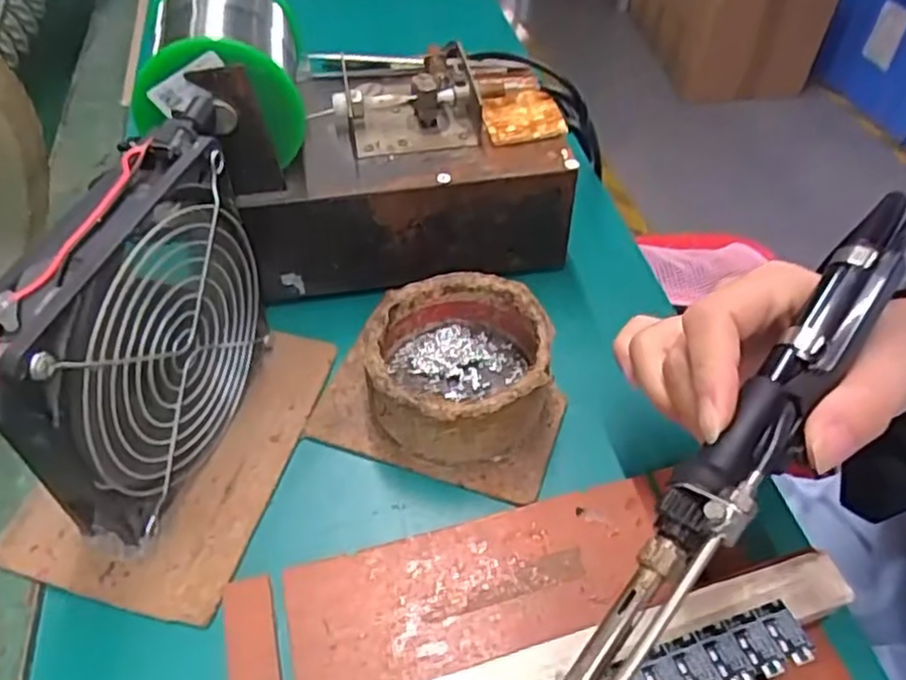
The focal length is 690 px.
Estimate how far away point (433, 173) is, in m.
0.337
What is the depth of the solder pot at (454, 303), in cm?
31.7
